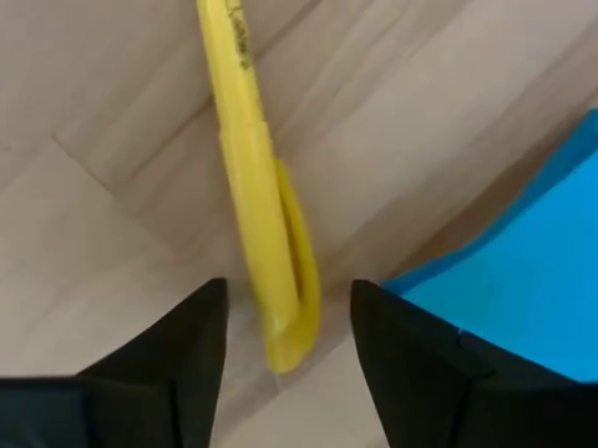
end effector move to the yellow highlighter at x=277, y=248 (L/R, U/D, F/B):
0.1 in to the left, 0.8 in up, 0.5 in back
